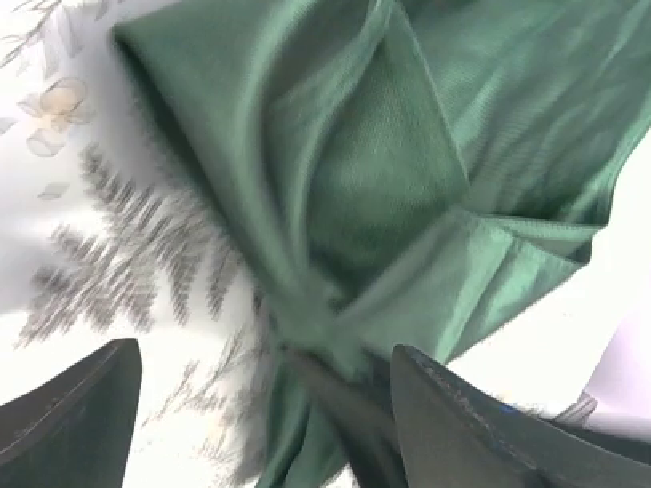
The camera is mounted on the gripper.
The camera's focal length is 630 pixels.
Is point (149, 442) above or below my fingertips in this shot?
below

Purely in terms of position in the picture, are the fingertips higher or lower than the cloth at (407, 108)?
lower

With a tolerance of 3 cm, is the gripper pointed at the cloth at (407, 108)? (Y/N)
N

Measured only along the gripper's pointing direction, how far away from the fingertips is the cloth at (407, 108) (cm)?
8.1

